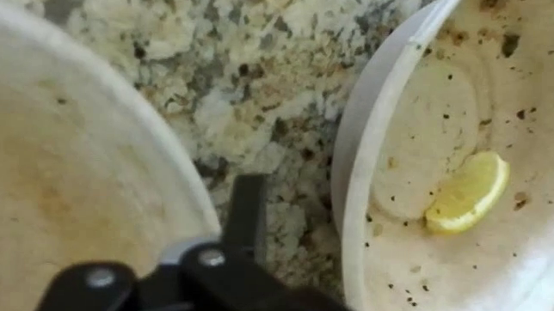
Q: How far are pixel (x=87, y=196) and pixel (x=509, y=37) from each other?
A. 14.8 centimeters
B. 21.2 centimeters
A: B
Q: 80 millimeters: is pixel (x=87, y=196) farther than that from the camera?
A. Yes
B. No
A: A
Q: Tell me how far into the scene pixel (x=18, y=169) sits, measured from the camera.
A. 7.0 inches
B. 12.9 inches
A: A
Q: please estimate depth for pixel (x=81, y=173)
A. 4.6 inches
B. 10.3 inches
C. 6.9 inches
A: C
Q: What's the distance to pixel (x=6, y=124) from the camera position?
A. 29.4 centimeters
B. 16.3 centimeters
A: B
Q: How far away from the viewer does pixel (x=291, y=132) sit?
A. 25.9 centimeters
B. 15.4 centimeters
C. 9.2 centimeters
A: A
